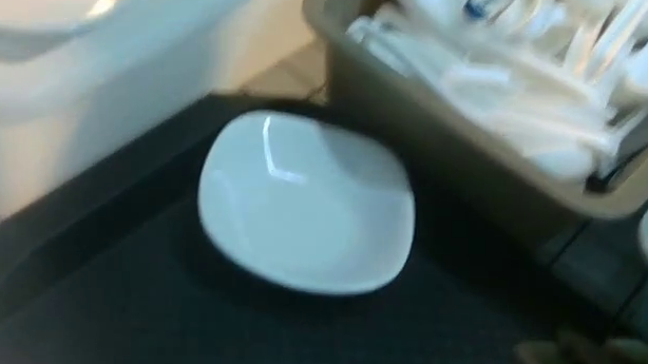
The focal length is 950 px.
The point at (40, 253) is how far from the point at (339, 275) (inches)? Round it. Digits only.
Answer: 7
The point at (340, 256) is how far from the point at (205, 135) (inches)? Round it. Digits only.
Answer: 4
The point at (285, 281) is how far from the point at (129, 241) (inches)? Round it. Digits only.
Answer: 4
